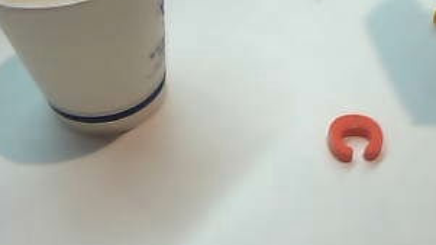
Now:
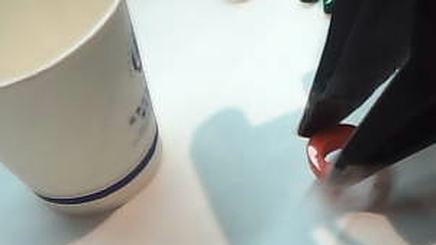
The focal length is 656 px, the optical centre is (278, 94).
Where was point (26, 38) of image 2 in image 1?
out of view
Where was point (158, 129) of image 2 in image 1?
[166, 69]
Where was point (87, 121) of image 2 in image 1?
[119, 47]
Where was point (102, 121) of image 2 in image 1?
[130, 50]
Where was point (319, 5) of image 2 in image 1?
out of view
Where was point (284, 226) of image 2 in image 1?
[267, 162]
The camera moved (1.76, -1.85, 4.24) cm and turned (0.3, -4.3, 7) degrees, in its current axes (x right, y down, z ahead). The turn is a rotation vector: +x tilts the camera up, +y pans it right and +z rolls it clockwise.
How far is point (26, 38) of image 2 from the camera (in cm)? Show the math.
Same point in image 1: out of view, so can't triangulate
Depth by eye: about 24.6 cm
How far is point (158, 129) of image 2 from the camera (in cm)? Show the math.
Same point in image 1: (166, 69)
Lens distortion: small
With the camera's turn undone = (166, 69) rotated by (-0.3, 4.3, -7) degrees = (214, 83)
Shift in x = 214 - 158 = 56 px
Pixels from centre = 214 - 278 = -64 px
Depth = (focal length * move right - pixels from centre * move ahead) / shift = (656 * 1.76 - (-64) * 4.24) / 56 = (1154.56 - (-271.36)) / 56 = 1425.92 / 56 = 25.5 cm
